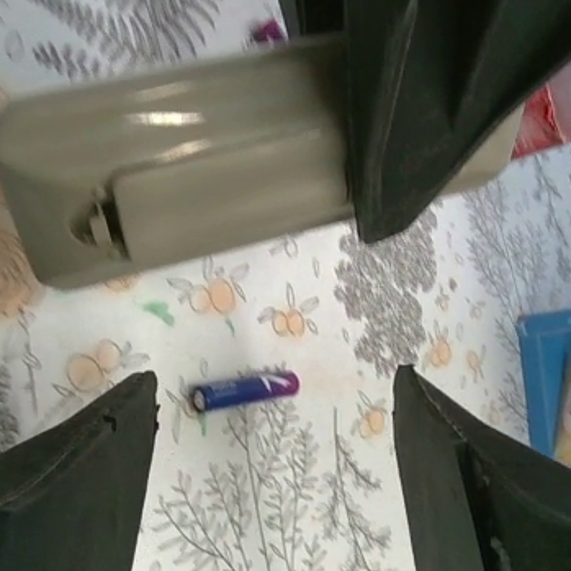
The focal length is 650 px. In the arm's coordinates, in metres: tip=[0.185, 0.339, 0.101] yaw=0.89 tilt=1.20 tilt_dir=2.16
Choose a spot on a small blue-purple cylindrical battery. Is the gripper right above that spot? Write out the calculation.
Small blue-purple cylindrical battery: at (244, 388)
Where the gripper would land: (123, 407)
Gap right in the picture ≈ 0.043 m
Gap up in the picture ≈ 0.009 m
Picture right, in the arm's axes = (cos(yaw), sin(yaw)) = (cos(0.89), sin(0.89)) = (0.629, 0.777)
Picture up, in the arm's axes = (-sin(yaw), cos(yaw)) = (-0.777, 0.629)
Move = gap right × picture right + gap up × picture up = 0.043 × (0.629, 0.777) + 0.009 × (-0.777, 0.629) = (0.020, 0.039) m
Goal = tip + move = (0.185, 0.339) + (0.020, 0.039) = (0.205, 0.378) m
Length of the move = √(0.020² + 0.039²) = 0.044 m
Lined up (within 0.02 m)? 0.044 ≥ 0.02, so no
